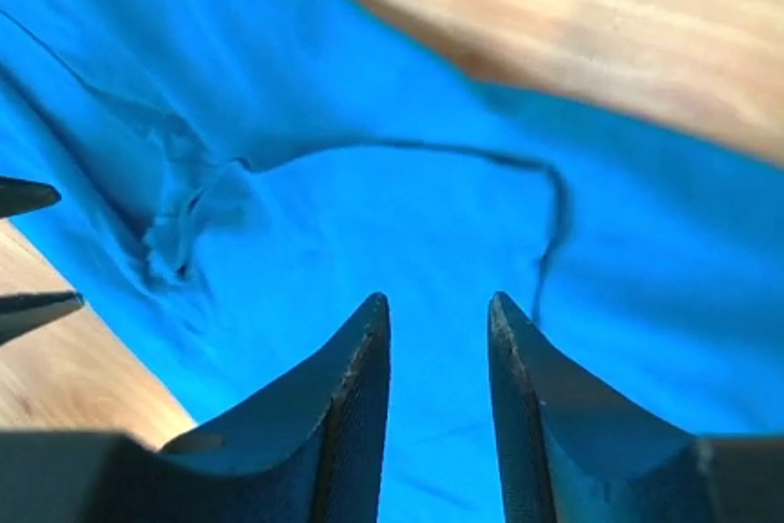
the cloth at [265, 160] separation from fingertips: 12.9cm
